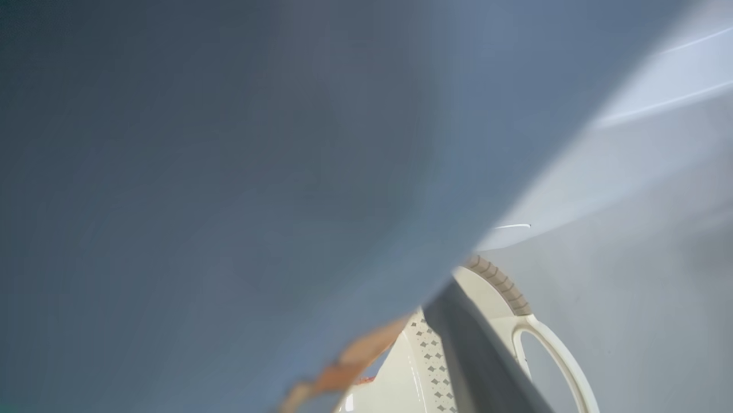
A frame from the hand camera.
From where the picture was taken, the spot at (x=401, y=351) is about 281 mm away.
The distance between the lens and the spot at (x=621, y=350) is 386 mm.
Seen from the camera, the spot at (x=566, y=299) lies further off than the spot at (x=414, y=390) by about 121 mm.
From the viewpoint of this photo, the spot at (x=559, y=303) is 389 mm away.
